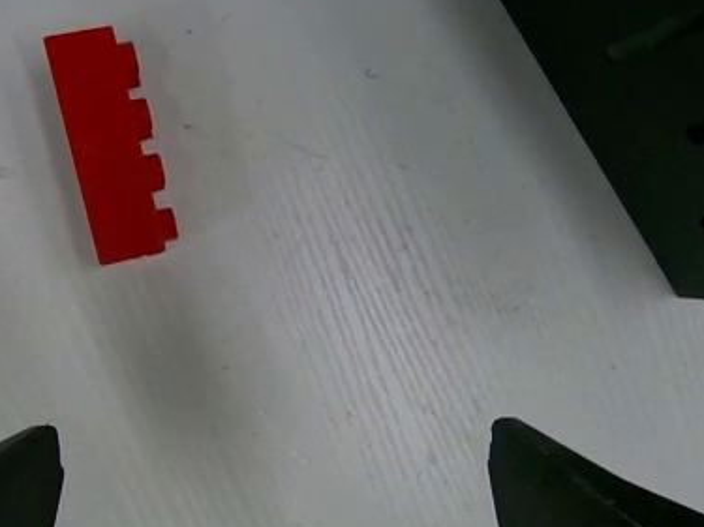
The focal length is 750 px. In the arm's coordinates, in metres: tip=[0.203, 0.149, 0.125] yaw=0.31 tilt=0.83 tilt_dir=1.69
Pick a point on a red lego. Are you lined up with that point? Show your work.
Red lego: pixel (94, 68)
Going straight down, the gripper lands at: (223, 382)
Gap right in the image ≈ -0.037 m
Gap up in the image ≈ 0.092 m
Image right, in the arm's axes = (cos(yaw), sin(yaw)) = (cos(0.31), sin(0.31)) = (0.952, 0.305)
Image up, in the arm's axes = (-sin(yaw), cos(yaw)) = (-0.305, 0.952)
Move = gap right × image right + gap up × image up = -0.037 × (0.952, 0.305) + 0.092 × (-0.305, 0.952) = (-0.063, 0.076) m
Goal = tip + move = (0.203, 0.149) + (-0.063, 0.076) = (0.140, 0.225) m
Length of the move = √((-0.063)² + 0.076²) = 0.099 m
Lined up (within 0.02 m)? 0.099 ≥ 0.02, so no
